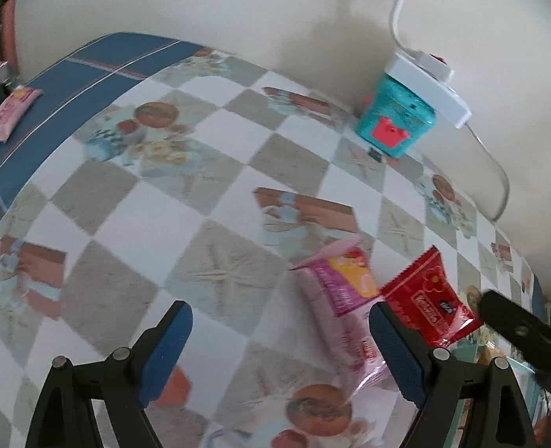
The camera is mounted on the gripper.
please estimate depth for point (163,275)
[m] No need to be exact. About 0.15 m from the camera.
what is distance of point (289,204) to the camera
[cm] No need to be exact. Close to 20 cm.
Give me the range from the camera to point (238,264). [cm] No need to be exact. Looks like 16 cm.
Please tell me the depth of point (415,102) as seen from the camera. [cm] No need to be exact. Somewhere near 22 cm.
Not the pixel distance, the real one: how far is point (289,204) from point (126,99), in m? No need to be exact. Somewhere around 0.22 m.
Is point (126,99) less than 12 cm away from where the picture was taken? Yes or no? No.
